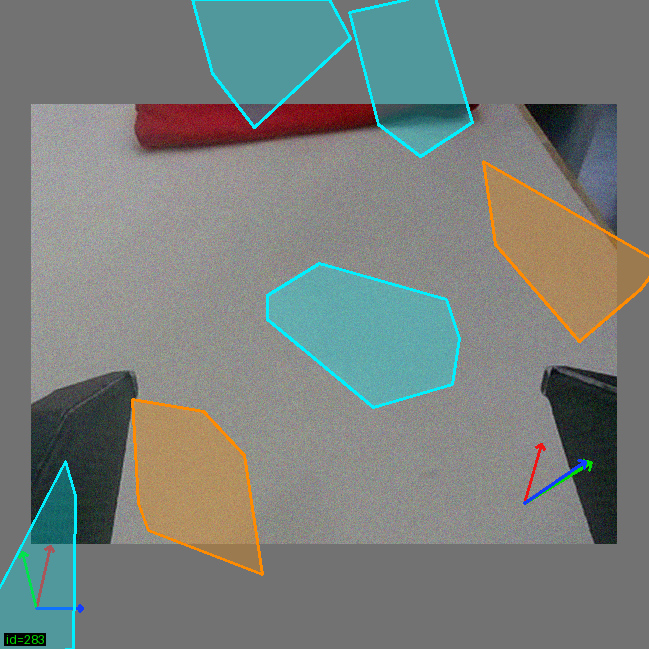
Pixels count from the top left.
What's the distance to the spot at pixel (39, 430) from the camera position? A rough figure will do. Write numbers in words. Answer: seven centimetres
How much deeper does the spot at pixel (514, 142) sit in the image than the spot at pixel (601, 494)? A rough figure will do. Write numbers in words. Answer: thirty-one centimetres
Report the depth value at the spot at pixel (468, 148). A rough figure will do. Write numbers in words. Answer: thirty-nine centimetres
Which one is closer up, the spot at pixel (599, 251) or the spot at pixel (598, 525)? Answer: the spot at pixel (598, 525)
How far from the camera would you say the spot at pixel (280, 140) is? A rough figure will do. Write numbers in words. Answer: forty centimetres
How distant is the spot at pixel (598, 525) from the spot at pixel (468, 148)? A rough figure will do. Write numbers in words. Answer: thirty-four centimetres
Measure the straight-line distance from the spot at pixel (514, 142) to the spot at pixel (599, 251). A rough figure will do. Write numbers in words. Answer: eleven centimetres
